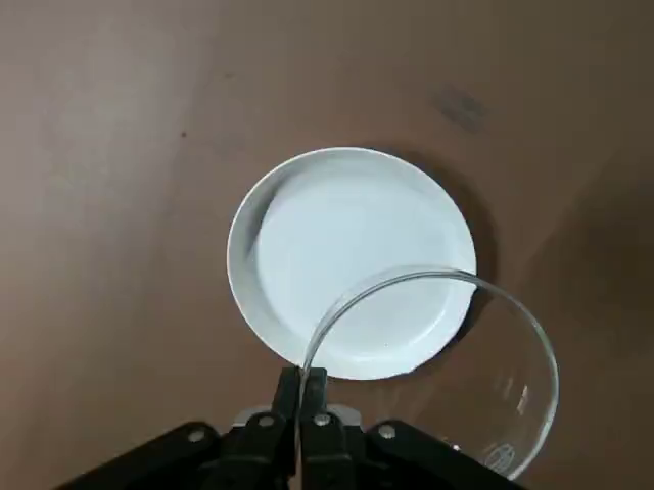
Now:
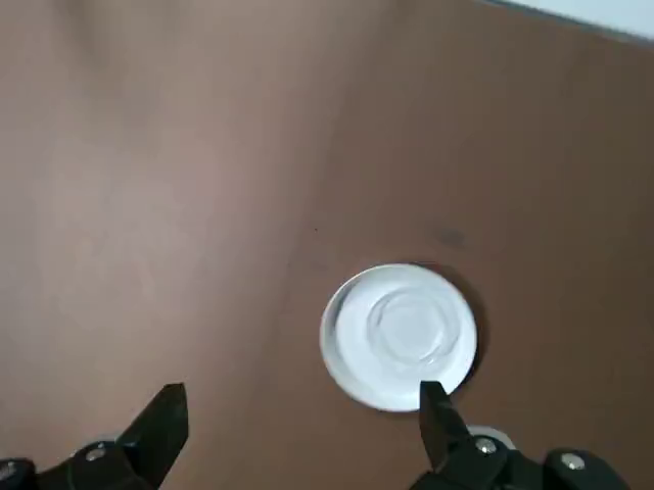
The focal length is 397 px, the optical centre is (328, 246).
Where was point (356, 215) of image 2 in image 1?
[289, 56]
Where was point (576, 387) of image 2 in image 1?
[612, 363]
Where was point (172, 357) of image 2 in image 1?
[22, 272]
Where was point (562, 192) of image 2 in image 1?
out of view
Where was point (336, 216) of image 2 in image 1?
[256, 57]
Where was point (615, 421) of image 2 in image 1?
out of view
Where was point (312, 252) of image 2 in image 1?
[216, 120]
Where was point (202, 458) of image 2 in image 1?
[81, 404]
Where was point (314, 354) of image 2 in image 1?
[222, 283]
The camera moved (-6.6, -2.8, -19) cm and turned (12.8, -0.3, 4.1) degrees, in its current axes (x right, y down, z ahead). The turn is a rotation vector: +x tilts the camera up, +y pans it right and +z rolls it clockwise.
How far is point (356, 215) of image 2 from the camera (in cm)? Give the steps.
Match in image 1: (289, 56)
Lens distortion: small
With the camera's turn undone = (289, 56) rotated by (-12.8, 0.3, -4.1) degrees = (284, 159)
Disparity in x = 284 - 356 = -72 px
Pixels from centre = 284 - 328 = -44 px
Depth = (focal length * move right - pixels from centre * move ahead) / disparity = (397 * (-6.6) - (-44) * (-19)) / (-72) = (-2620.2 - 836) / (-72) = -3456.2 / (-72) = 48.0 cm
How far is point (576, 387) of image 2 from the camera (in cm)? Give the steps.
Match in image 1: (612, 363)
Lens distortion: small
With the camera's turn undone = (612, 363) rotated by (-12.8, 0.3, -4.1) degrees = (653, 445)
Disparity in x = 653 - 576 = 77 px
Pixels from centre = 653 - 328 = 325 px
Depth = (focal length * move right - pixels from centre * move ahead) / disparity = (397 * (-6.6) - 325 * (-19)) / 77 = (-2620.2 - (-6175)) / 77 = 3554.8 / 77 = 46.2 cm
